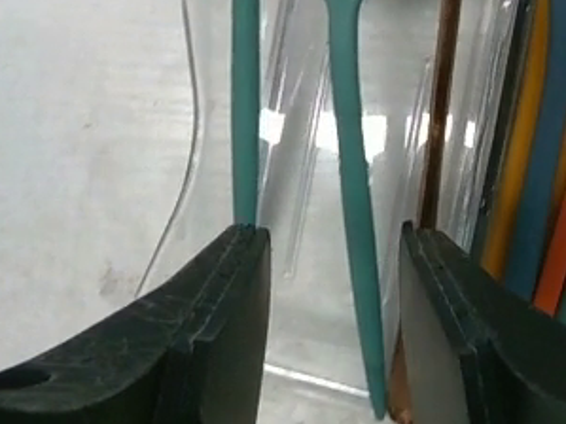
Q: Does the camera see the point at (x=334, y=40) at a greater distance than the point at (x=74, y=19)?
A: No.
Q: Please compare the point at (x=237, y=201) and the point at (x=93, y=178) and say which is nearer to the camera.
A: The point at (x=237, y=201).
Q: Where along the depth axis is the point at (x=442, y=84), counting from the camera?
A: About 18 centimeters.
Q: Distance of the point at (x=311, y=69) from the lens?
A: About 24 centimeters.
